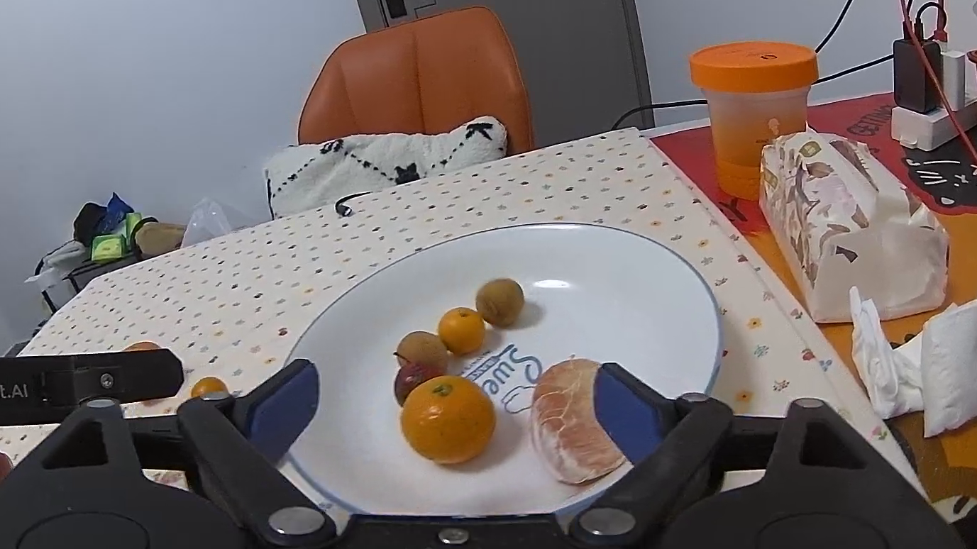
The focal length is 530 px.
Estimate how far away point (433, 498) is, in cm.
19.8
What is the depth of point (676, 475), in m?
0.065
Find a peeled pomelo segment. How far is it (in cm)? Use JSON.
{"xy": [566, 434], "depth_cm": 18.2}
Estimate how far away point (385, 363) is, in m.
0.282
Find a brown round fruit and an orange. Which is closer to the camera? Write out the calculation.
Brown round fruit: pixel (499, 299), depth ≈ 27.9 cm
Orange: pixel (448, 418), depth ≈ 20.2 cm
Comparison: 20.2 < 27.9
Closer to the camera: orange
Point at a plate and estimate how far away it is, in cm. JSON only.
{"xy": [606, 293], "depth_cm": 27.3}
